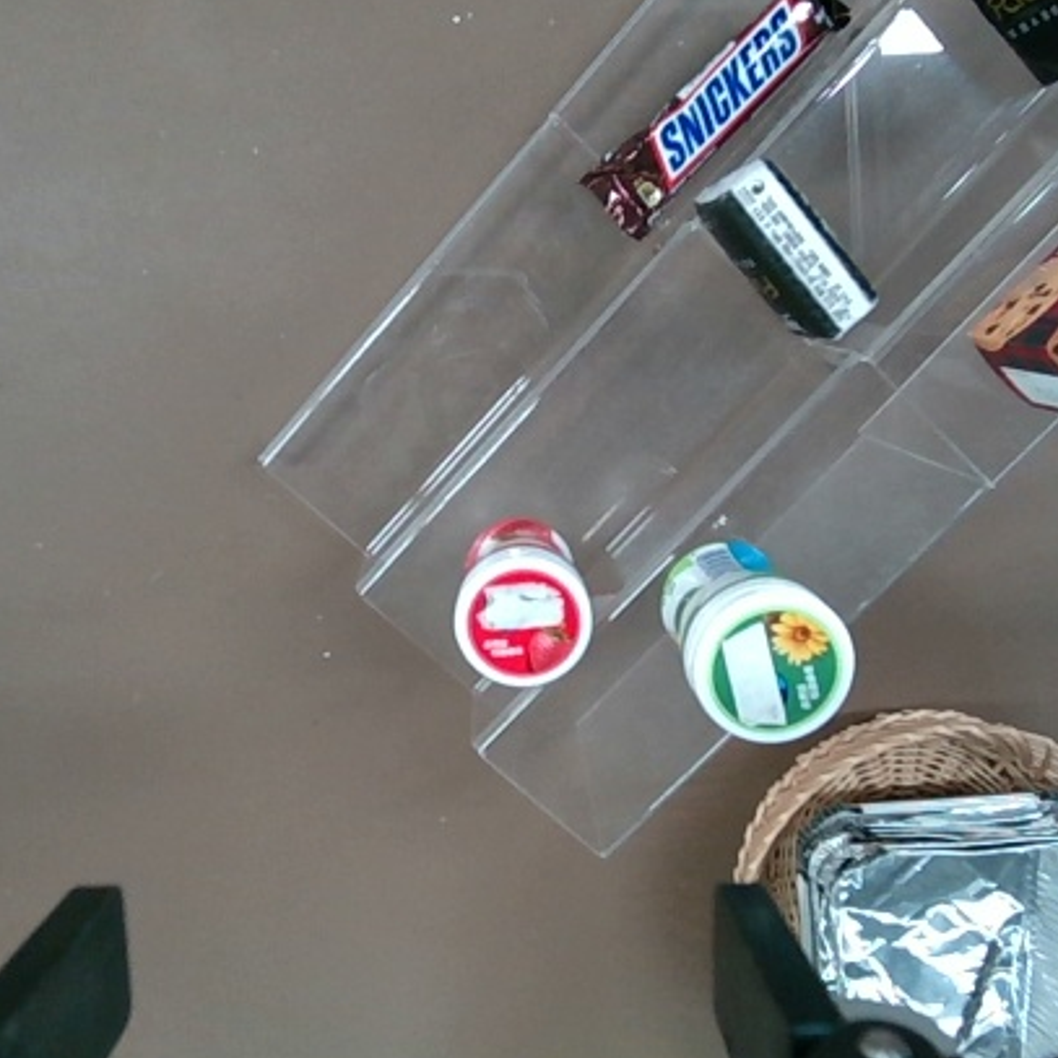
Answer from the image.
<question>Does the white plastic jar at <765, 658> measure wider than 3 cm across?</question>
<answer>Yes.</answer>
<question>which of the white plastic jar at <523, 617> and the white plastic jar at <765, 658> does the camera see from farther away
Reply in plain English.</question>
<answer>Between the white plastic jar at <523, 617> and the white plastic jar at <765, 658>, the greater distance from the camera belongs to the white plastic jar at <523, 617>.</answer>
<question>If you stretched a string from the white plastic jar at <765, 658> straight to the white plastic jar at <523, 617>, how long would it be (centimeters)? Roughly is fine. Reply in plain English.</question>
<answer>The distance separating the white plastic jar at <765, 658> and the white plastic jar at <523, 617> is roughly 10 cm.</answer>
